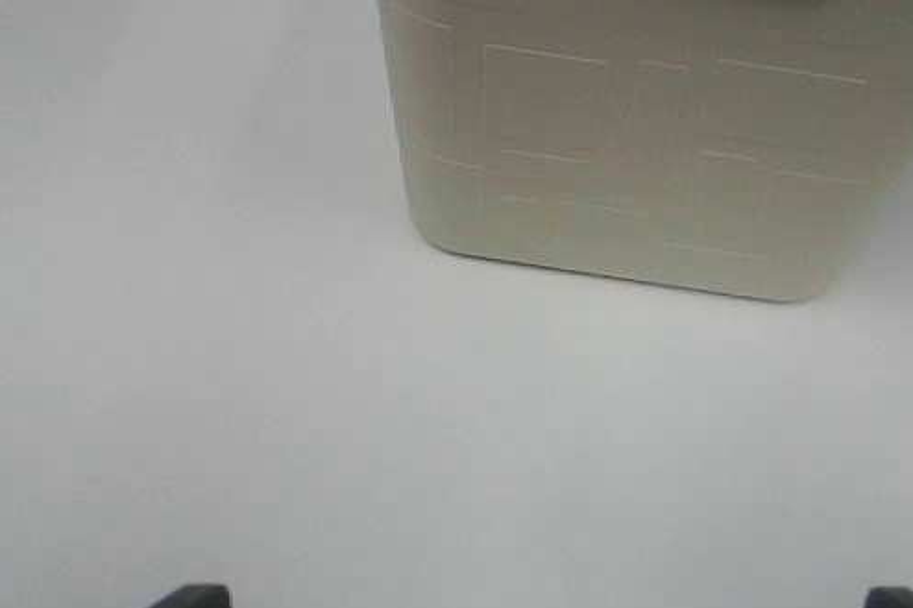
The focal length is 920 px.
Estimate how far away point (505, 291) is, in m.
0.455
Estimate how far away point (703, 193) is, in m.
0.397
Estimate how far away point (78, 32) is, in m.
0.530
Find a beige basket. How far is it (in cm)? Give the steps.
Location: (686, 143)
Edges: (401, 150), (912, 150)
Size in pixels = 912 - 401 = 511 px
Real size ≈ 21.1 cm
Distance from the camera = focal length * real size / size in pixels = 920 * 21.1 / 511 = 38.0 cm
